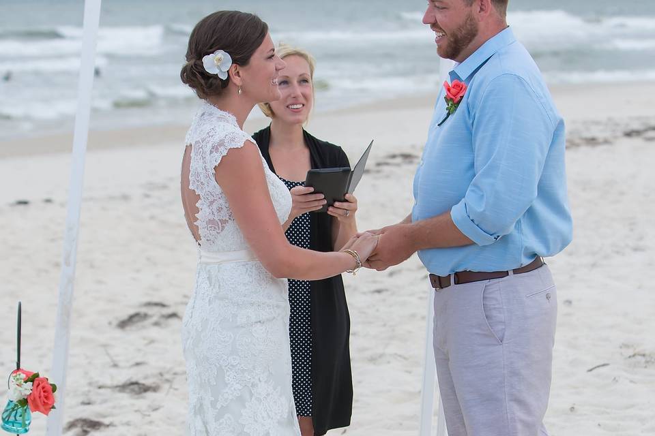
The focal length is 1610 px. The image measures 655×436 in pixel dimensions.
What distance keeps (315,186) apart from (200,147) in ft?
3.43

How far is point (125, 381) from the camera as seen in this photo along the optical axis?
980 cm

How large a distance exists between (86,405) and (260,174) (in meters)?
4.59

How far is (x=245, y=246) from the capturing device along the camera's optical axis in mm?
5246

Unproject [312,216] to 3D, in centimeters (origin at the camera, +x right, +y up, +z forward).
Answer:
(-6, 0, 679)

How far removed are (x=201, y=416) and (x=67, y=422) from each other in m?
3.57

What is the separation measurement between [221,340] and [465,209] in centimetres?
91

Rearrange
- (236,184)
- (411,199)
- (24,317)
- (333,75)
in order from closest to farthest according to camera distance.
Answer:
1. (236,184)
2. (24,317)
3. (411,199)
4. (333,75)

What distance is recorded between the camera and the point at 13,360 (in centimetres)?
1040

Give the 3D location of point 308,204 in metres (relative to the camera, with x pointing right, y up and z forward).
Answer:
(-0.07, 0.05, 6.04)

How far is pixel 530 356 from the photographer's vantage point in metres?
5.12

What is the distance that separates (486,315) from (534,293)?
0.56ft

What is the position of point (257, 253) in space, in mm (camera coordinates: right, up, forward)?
(-217, -111, 5004)

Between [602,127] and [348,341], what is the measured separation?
17.6 meters

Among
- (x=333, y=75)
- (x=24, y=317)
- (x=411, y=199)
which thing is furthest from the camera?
(x=333, y=75)

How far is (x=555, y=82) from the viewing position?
40094mm

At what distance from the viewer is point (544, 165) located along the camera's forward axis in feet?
16.6

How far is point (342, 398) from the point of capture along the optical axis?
6.91 meters

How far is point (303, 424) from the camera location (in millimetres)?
6805

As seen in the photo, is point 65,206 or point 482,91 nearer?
point 482,91

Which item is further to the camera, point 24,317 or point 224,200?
point 24,317

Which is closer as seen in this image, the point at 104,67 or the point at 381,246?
the point at 381,246

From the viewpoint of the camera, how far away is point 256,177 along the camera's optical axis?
487 centimetres
